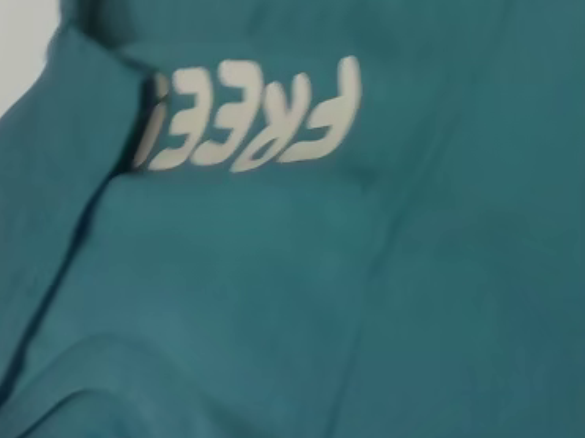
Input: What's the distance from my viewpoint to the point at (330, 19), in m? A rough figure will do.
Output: 0.41 metres, roughly.
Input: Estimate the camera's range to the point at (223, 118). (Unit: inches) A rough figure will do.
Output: About 18 inches from the camera.
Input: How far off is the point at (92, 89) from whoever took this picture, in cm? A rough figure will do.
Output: 52 centimetres from the camera.
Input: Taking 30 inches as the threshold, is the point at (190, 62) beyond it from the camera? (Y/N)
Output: N
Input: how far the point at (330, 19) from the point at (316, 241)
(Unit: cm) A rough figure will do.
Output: It comes to 10 centimetres.
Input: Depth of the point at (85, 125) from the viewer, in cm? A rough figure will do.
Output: 52 centimetres or so.
